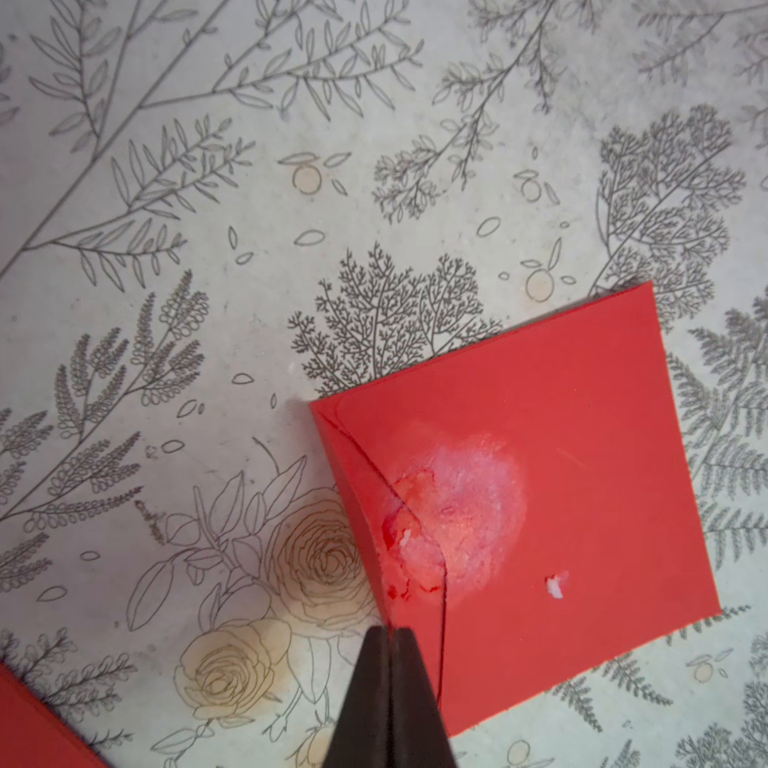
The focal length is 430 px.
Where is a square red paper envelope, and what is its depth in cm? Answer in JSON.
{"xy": [567, 431], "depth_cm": 13.1}
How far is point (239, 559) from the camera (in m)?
0.118
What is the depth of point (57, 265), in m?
0.103
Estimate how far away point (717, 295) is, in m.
0.137
